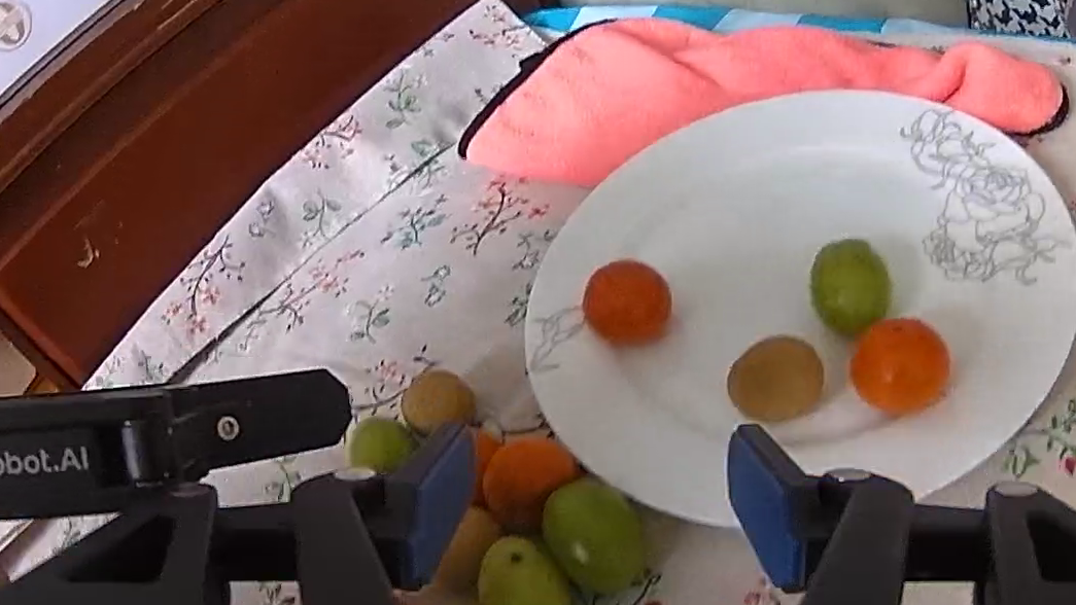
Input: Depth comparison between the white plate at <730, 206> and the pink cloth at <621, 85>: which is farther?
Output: the pink cloth
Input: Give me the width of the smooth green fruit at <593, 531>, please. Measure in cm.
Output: around 2.7 centimetres
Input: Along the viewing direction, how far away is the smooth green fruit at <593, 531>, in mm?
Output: around 212 millimetres
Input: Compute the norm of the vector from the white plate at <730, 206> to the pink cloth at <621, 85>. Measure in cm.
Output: around 10.2 centimetres
